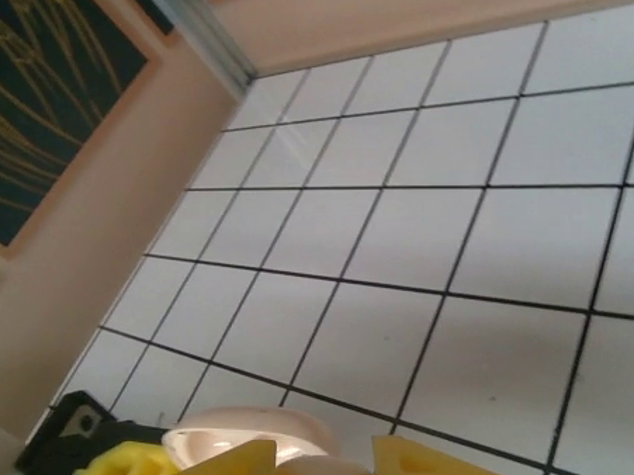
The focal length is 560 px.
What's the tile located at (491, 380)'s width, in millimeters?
Close to 92 mm.
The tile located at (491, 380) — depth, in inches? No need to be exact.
The camera is 14 in from the tile located at (491, 380).
